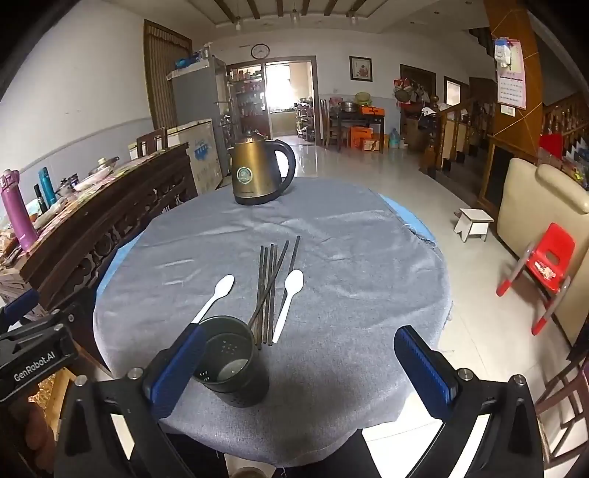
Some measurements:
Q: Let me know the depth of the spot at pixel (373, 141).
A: 370.4 centimetres
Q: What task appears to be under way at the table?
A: Possibly placing utensils into a holder.
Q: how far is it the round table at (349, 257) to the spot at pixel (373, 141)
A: 416.8 centimetres
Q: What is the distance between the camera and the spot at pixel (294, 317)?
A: 35.0 centimetres
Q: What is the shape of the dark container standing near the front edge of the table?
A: It is a round, open-topped cup shape.
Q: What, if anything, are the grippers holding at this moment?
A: Nothing; they are empty.
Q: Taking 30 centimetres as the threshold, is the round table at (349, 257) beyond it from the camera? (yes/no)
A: Yes
